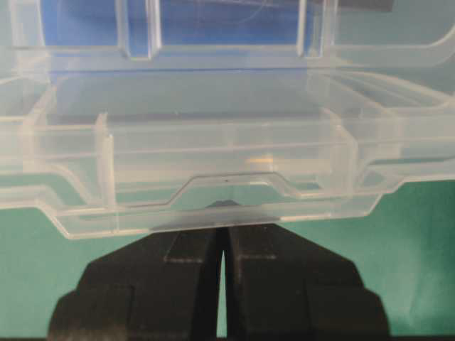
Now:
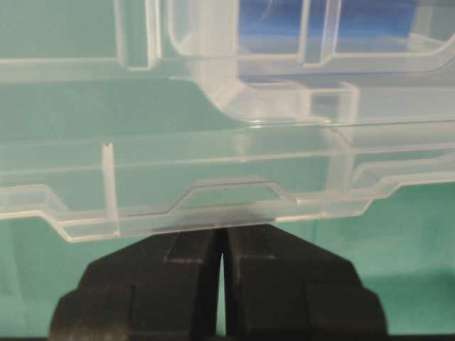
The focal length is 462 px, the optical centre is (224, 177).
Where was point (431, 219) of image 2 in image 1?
[365, 257]
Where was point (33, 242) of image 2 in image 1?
out of view
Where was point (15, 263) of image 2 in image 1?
out of view
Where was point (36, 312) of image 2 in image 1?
out of view
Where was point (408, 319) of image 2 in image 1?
out of view
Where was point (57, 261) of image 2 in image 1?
out of view
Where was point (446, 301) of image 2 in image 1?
out of view
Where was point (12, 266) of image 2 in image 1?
out of view
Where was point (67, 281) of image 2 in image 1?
out of view
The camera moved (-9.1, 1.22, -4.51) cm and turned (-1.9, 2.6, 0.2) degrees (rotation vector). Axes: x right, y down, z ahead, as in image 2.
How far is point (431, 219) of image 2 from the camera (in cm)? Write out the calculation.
In image 1: (365, 257)
Lens distortion: small
With the camera's turn undone = (365, 257) rotated by (1.9, -2.6, -0.2) degrees = (342, 240)
Disparity in x = 342 - 431 = -89 px
Pixels from centre = 342 - 224 = 118 px
Depth = (focal length * move right - pixels from centre * move ahead) / disparity = (462 * (-9.1) - 118 * (-4.51)) / (-89) = (-4204.2 - (-532.18)) / (-89) = -3672.02 / (-89) = 41.3 cm
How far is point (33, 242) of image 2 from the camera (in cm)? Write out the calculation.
In image 1: out of view, so can't triangulate
Estimated depth ≈ 35.5 cm
